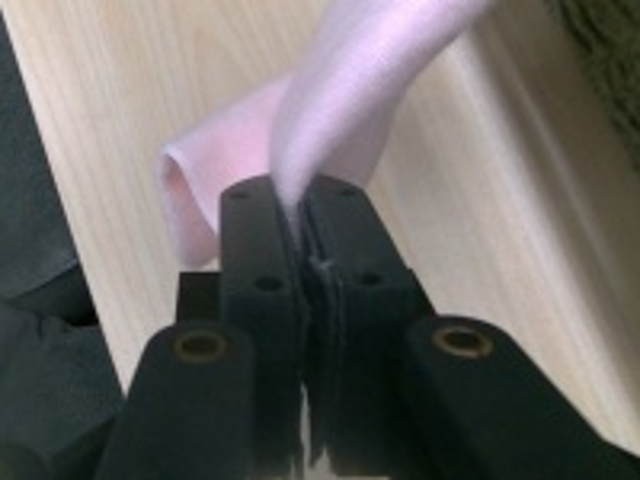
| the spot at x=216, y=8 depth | 229 mm |
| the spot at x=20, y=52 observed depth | 243 mm |
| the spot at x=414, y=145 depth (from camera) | 217 mm |
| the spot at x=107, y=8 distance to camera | 236 mm |
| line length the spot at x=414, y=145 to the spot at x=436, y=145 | 7 mm |
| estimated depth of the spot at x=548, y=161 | 209 mm |
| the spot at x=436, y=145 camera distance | 215 mm |
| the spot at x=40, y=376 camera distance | 356 mm |
